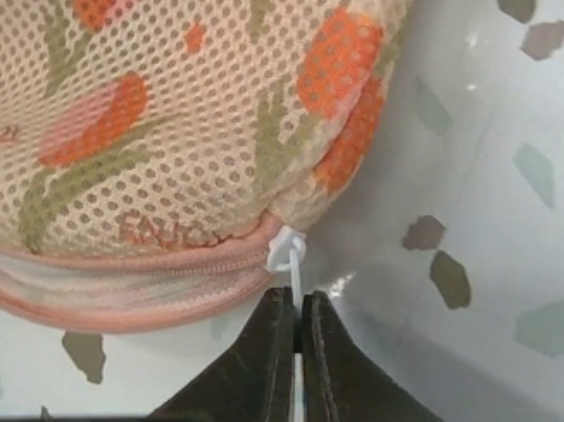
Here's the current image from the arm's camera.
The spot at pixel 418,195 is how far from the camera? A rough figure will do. 6in
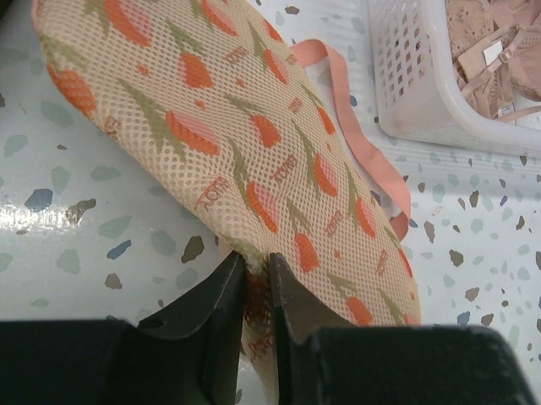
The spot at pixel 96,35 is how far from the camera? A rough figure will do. 6in
